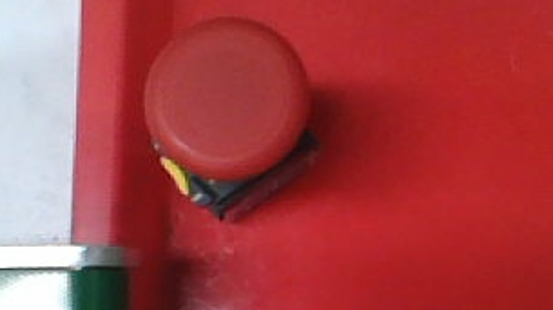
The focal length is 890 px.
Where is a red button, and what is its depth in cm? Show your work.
Position in the image: (227, 93)
Edge pixels: (145, 98), (309, 98)
Apparent span = 309 - 145 = 164 px
Actual span: about 3.8 cm
Distance from the camera = focal length * actual span / apparent span = 890 * 3.8 / 164 = 20.6 cm
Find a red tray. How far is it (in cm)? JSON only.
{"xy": [528, 242], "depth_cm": 26.5}
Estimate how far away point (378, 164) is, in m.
0.27
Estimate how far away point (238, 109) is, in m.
0.20
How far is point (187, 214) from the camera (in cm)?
27.5
